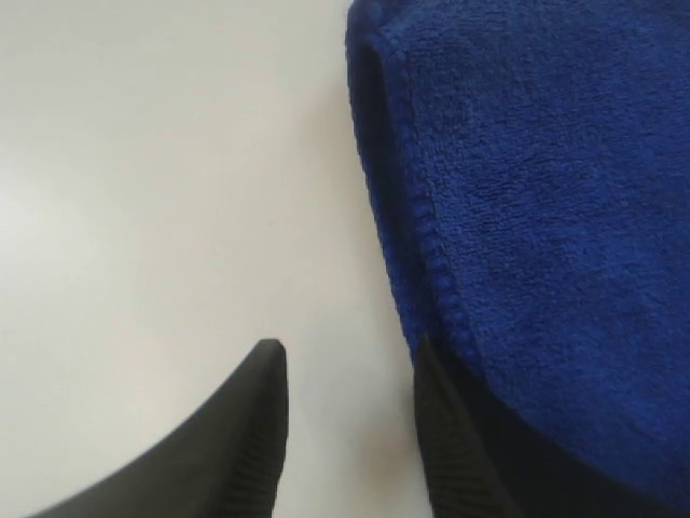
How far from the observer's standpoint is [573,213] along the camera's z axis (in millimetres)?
137

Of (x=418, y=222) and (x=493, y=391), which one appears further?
(x=418, y=222)

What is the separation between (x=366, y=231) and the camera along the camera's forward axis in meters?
0.152

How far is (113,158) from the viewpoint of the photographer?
16.6 centimetres

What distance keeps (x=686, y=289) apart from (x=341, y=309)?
0.278 feet

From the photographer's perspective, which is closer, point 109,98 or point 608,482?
point 608,482

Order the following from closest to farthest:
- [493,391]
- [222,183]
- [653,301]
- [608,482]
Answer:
[608,482] → [493,391] → [653,301] → [222,183]

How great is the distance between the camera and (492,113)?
14.0 cm

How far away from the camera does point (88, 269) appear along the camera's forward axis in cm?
15.8

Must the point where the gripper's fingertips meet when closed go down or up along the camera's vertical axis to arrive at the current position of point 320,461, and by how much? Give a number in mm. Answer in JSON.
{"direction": "down", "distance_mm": 26}

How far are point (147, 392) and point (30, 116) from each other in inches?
3.84

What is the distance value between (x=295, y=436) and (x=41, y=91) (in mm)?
136

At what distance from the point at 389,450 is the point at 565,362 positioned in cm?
4.9

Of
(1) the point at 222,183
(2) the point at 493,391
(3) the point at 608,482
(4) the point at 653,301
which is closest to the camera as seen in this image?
(3) the point at 608,482

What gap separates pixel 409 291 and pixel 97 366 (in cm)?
9.0

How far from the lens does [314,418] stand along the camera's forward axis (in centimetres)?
14.0

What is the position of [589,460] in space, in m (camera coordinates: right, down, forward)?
(0.033, 0.030, 0.072)

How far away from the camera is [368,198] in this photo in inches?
6.09

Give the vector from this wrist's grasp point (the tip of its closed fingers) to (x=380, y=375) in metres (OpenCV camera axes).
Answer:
(0.008, 0.005, 0.022)

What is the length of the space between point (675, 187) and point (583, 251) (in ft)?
0.104

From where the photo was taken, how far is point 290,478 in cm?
13.7

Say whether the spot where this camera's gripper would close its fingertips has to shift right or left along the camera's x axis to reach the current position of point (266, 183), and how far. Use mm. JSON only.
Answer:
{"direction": "left", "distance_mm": 25}

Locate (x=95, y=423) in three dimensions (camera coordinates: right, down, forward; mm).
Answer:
(-68, 51, 146)

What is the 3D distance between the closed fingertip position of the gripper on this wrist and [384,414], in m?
0.026

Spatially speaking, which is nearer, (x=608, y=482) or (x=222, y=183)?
(x=608, y=482)

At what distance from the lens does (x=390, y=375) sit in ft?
0.464

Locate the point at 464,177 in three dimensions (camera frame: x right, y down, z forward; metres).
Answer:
(0.031, -0.015, 0.134)
